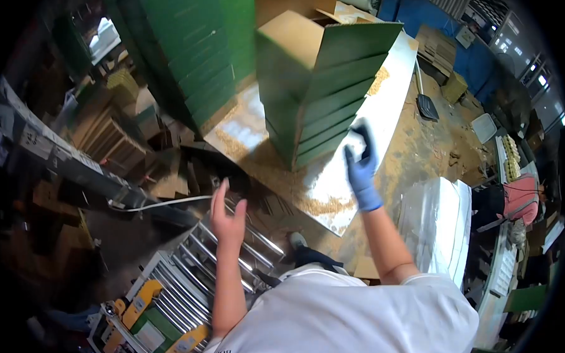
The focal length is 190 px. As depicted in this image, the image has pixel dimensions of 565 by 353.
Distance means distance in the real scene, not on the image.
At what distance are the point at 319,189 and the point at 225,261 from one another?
0.510 m

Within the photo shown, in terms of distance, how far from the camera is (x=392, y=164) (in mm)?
1730

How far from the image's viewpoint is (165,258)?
71.9 cm

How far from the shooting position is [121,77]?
146.9cm

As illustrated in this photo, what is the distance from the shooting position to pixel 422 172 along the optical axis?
1754 mm

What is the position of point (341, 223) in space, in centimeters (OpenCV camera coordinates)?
(23.7, 18.8, 73.7)

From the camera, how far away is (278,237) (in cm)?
141.3

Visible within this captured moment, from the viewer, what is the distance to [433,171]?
175.4 centimetres

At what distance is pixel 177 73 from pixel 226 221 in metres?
0.479

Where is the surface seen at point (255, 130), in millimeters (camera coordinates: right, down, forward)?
(-126, -212, 875)

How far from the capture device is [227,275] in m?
0.381

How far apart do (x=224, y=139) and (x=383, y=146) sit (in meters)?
0.782

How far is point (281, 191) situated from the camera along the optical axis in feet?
2.528

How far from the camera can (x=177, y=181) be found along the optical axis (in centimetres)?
96.3

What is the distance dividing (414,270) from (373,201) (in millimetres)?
190

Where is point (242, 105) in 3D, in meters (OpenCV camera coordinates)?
(-0.205, -0.364, 0.923)
